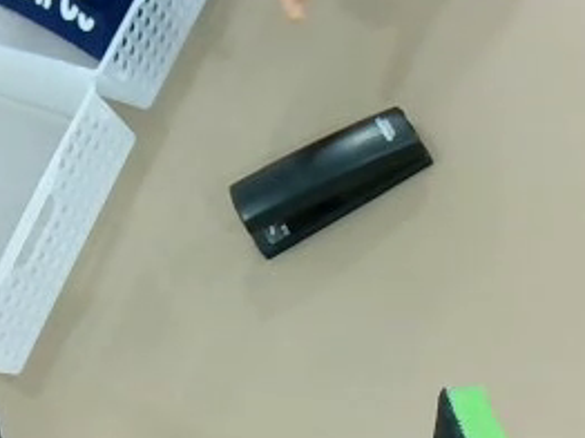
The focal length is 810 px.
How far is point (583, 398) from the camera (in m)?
0.38
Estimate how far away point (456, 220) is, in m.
0.45
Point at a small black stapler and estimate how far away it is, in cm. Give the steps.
Location: (318, 184)
Edges: (244, 225), (412, 127)
Size in pixels = √((412 − 244)² + (225 − 127)²) = 194 px
Physical size ≈ 11.1 cm
Depth = focal length × physical size ÷ size in pixels = 810 × 11.1 ÷ 194 = 46.3 cm
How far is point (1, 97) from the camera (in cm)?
67.1
